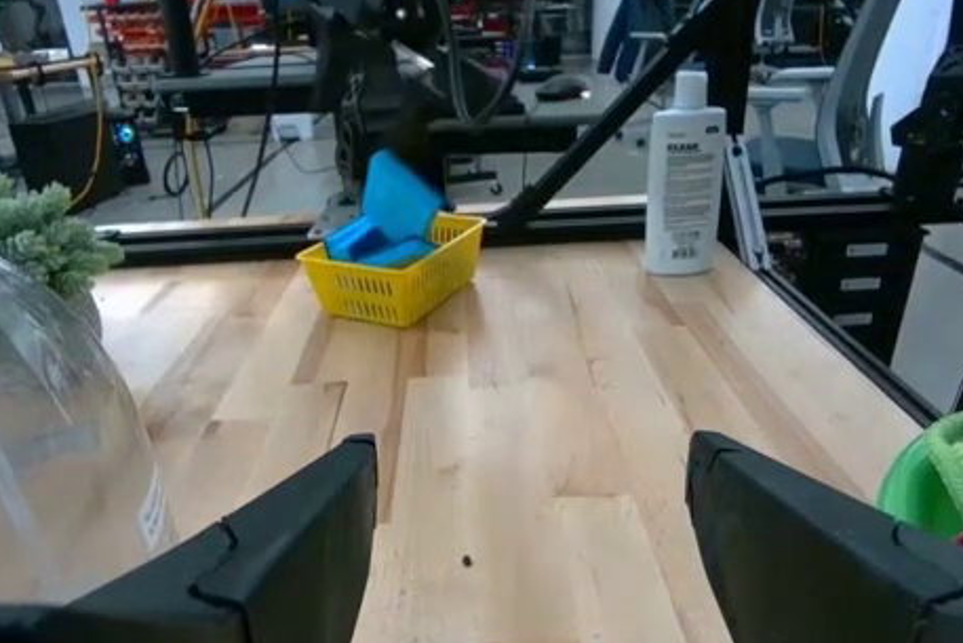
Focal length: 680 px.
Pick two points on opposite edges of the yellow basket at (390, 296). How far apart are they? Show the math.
Real size ≈ 15.6 cm
Edges: (320, 295), (479, 256)
Size in the image = √((479 − 320)² + (295 − 256)²) = 164 px
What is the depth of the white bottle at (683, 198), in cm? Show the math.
Real size ≈ 18.2 cm
Edges: (679, 273), (692, 73)
Size in the image = √((692 − 679)² + (273 − 73)²) = 200 px
Depth = focal length × real size / size in the image = 680 × 18.2 / 200 = 61.9 cm
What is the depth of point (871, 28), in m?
2.274
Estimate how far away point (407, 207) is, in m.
0.553
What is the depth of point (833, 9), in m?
4.439
